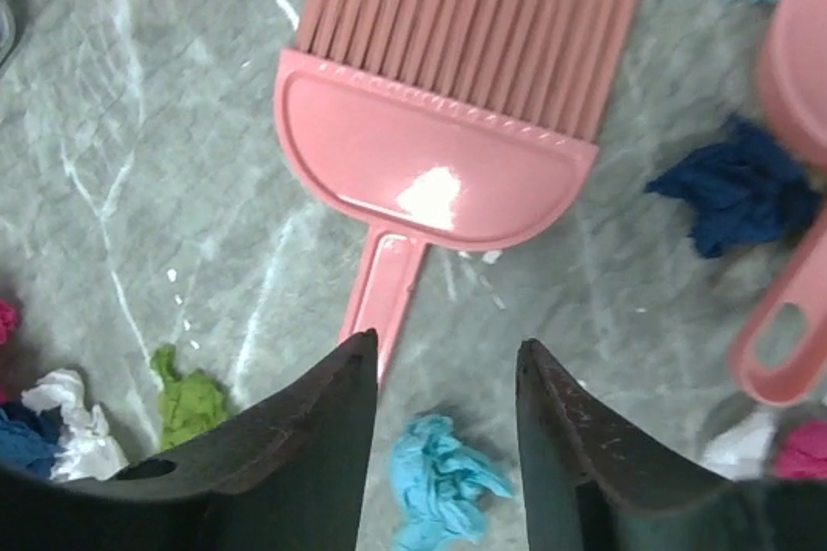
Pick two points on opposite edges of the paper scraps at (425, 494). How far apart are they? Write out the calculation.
Physical span ≈ 4.3 cm
Opposite edges: (389, 456), (470, 541)
Span in the image = √((470 − 389)² + (541 − 456)²) = 117 px
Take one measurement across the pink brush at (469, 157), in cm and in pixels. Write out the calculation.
Physical span ≈ 11.8 cm
Opposite edges: (275, 97), (579, 192)
Span in the image = √((579 − 275)² + (192 − 97)²) = 318 px
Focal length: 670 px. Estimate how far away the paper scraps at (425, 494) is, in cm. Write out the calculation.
Distance from the camera = focal length × physical span ÷ span in the image = 670 × 4.3 ÷ 117 = 24.6 cm
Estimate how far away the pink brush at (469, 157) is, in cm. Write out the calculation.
Distance from the camera = focal length × physical span ÷ span in the image = 670 × 11.8 ÷ 318 = 24.9 cm
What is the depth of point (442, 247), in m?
0.258
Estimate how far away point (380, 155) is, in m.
0.248
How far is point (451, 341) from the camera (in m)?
0.261
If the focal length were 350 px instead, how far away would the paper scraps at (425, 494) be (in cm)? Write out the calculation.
Distance from the camera = focal length × physical span ÷ span in the image = 350 × 4.3 ÷ 117 = 12.9 cm
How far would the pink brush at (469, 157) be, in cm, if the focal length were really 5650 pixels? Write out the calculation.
Distance from the camera = focal length × physical span ÷ span in the image = 5650 × 11.8 ÷ 318 = 209.7 cm
